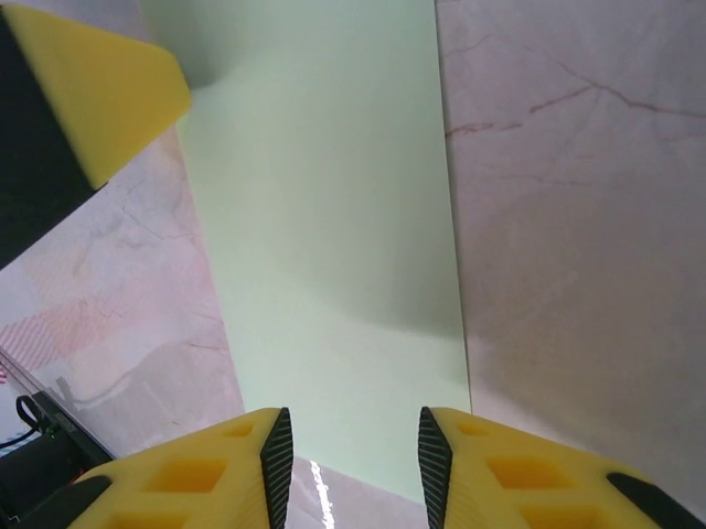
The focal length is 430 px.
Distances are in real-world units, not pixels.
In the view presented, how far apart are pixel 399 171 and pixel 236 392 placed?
0.127 m

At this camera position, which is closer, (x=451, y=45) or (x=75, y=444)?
(x=451, y=45)

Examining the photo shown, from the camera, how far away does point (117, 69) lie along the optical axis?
93 millimetres

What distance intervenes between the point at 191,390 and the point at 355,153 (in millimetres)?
161

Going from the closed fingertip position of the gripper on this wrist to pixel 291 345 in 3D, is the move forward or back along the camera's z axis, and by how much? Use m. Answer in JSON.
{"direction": "forward", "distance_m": 0.050}

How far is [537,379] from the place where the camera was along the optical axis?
90 millimetres

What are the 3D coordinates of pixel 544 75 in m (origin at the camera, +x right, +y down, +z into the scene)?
(0.032, -0.031, 0.071)

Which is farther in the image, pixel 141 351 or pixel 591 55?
pixel 141 351

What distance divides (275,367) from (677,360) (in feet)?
0.385

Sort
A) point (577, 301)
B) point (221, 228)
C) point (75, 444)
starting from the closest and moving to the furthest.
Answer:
point (577, 301) < point (221, 228) < point (75, 444)

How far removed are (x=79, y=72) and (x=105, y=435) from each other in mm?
368

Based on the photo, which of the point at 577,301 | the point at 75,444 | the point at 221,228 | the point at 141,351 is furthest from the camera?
the point at 75,444

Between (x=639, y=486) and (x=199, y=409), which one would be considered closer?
(x=639, y=486)

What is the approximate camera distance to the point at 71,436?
1.365ft

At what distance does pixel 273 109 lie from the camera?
0.367 ft

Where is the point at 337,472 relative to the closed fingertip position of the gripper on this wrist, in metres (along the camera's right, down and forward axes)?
(-0.005, 0.038, 0.060)

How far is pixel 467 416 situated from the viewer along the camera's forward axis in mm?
83

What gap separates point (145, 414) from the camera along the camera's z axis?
10.75 inches

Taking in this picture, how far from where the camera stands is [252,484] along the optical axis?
0.064 m

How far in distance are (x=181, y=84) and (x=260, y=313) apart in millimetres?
74

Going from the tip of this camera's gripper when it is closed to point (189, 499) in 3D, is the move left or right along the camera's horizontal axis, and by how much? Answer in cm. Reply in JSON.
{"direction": "left", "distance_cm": 2.3}

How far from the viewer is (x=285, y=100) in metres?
0.108

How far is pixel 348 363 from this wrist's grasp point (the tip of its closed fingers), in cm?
3.6

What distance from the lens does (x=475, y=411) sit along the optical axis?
10.4cm

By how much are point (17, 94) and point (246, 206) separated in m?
0.063

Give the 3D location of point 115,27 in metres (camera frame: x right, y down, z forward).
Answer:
(-0.079, -0.081, 0.145)

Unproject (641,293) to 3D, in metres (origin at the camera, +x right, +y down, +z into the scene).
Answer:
(0.050, 0.005, 0.073)
